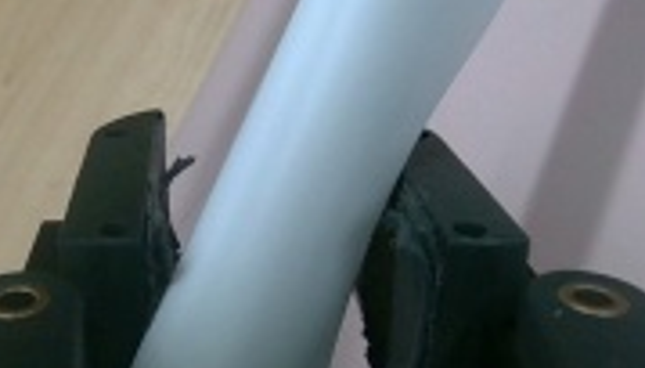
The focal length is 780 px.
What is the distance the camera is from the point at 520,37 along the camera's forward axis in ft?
0.731

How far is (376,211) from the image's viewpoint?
0.318ft

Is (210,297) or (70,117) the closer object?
(210,297)

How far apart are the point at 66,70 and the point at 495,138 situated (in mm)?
218

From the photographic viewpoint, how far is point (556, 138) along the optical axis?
214 millimetres

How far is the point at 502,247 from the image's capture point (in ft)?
0.277

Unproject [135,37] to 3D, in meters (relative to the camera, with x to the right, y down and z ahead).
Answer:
(-0.088, -0.068, 0.356)

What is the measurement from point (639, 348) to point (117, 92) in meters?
0.303

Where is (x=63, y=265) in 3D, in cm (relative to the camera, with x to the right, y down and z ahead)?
(-2.8, 0.9, 8.1)

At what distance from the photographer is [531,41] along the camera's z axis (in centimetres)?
22.2

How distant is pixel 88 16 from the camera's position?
362mm

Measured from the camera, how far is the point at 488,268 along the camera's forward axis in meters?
0.085

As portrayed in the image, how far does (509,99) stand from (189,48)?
17.6 centimetres

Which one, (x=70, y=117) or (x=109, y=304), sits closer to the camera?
(x=109, y=304)

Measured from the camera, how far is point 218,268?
0.286 feet

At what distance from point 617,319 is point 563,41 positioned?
0.505ft

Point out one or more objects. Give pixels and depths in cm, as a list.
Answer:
- white handle (311, 236): 9.0 cm
